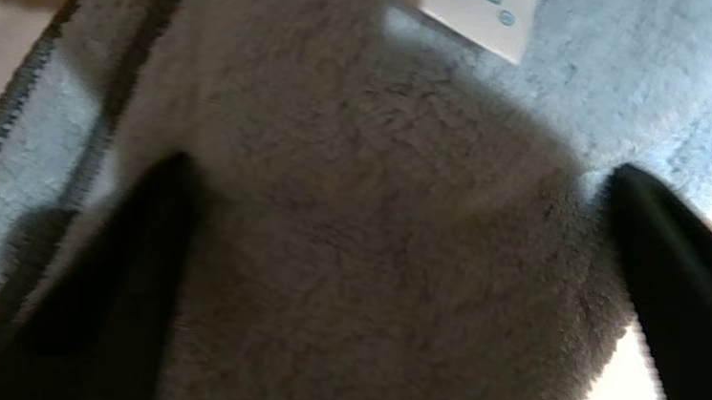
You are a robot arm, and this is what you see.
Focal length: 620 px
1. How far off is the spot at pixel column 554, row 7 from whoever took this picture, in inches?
4.3 in
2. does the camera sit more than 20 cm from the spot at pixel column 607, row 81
no
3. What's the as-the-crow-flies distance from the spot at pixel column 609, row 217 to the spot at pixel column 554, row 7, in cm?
3.9 cm
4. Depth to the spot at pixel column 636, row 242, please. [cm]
10.4 cm
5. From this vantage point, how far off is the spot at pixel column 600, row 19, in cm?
10.8 cm
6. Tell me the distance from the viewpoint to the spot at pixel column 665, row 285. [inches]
3.8 in
